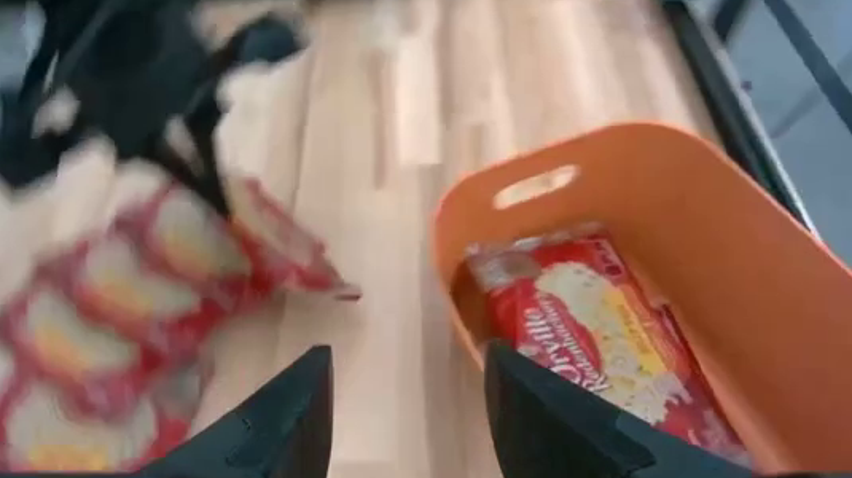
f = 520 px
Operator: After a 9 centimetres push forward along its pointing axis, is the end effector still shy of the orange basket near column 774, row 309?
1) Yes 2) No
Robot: 1) Yes
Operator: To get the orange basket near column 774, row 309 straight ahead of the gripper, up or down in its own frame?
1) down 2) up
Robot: 1) down
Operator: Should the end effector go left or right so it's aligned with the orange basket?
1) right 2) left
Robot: 1) right
